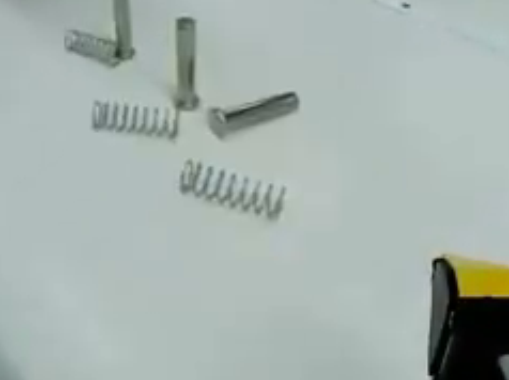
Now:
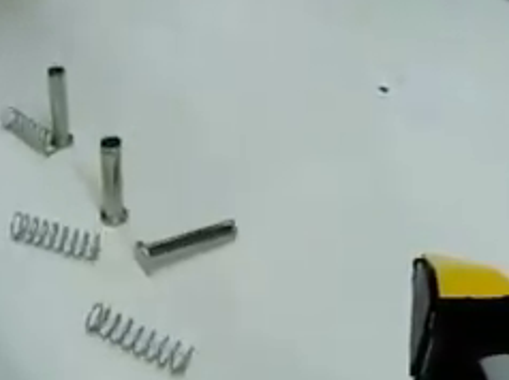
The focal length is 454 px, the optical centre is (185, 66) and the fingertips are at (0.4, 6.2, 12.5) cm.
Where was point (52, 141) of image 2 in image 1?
[116, 54]
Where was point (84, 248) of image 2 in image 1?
[165, 125]
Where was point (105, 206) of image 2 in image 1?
[179, 94]
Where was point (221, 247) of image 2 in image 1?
[286, 115]
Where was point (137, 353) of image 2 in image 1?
[233, 201]
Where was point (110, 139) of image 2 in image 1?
[184, 19]
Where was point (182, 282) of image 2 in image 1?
[259, 143]
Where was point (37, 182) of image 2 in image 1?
[109, 84]
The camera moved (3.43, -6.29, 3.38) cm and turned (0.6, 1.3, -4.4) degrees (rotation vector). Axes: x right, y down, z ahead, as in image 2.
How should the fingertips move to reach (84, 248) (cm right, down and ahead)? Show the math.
Same point in image 1: (165, 125)
Lens distortion: too large to triangulate
Depth ~ 23.2 cm
Right of the camera ~ -5.5 cm
Down from the camera ~ 10.1 cm
From the fingertips = (right, down, depth) - fingertips = (-5.5, 10.1, 23.2) - (0.4, 6.2, 12.5) = (-5.9, 3.9, 10.7) cm
Between the fingers? no
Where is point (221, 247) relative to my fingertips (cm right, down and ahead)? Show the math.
Same point in image 1: (286, 115)
Lens distortion: too large to triangulate
Depth ~ 24.2 cm
Right of the camera ~ 2.1 cm
Down from the camera ~ 10.3 cm
From the fingertips = (right, down, depth) - fingertips = (2.1, 10.3, 24.2) - (0.4, 6.2, 12.5) = (1.7, 4.1, 11.7) cm
Between the fingers? no
